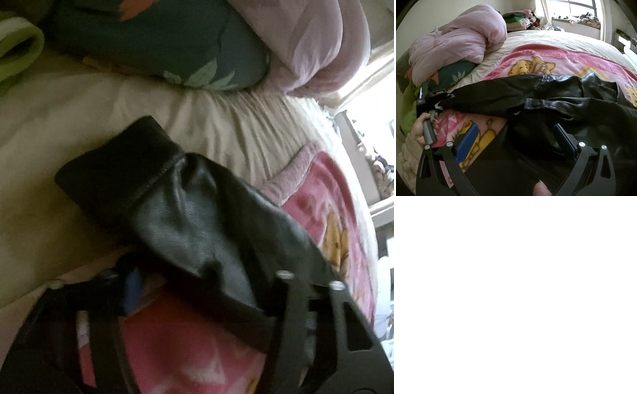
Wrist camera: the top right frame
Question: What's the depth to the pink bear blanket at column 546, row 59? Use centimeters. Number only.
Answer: 40.7

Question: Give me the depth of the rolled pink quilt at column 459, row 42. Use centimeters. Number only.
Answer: 36.1

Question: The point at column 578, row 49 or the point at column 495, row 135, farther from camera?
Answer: point at column 578, row 49

